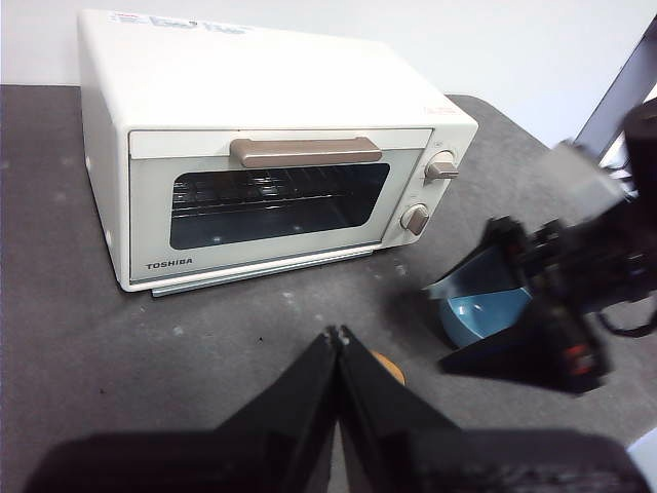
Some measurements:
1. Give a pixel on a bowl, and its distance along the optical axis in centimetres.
(482, 308), 55.9 centimetres
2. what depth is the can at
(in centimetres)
can't see any can
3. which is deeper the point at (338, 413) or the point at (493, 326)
the point at (493, 326)
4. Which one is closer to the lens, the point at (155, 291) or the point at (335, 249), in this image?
the point at (155, 291)
